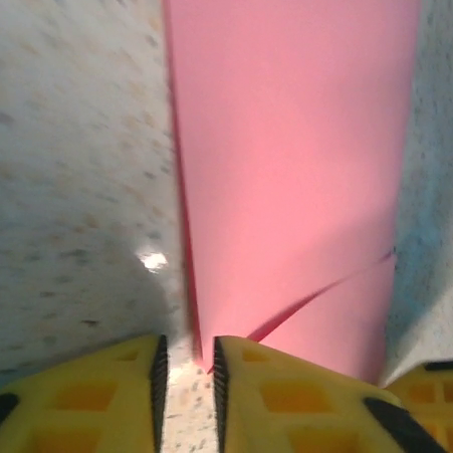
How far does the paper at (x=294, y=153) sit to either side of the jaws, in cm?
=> 2.9 cm right
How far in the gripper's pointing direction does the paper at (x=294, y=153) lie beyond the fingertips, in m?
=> 0.038 m
